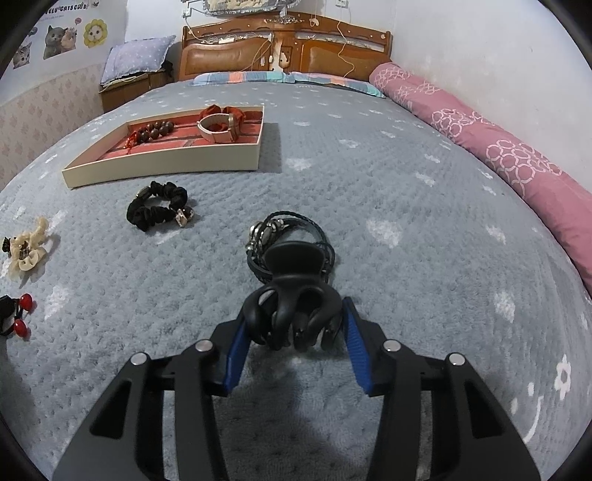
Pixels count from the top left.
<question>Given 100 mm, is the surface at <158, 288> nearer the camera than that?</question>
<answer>No</answer>
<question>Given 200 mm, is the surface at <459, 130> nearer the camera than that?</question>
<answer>No</answer>
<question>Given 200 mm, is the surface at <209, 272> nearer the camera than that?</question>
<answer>Yes</answer>
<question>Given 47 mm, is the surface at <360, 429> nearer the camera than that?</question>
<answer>No</answer>
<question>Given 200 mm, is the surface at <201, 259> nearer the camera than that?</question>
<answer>Yes</answer>
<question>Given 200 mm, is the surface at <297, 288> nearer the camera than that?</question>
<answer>Yes</answer>
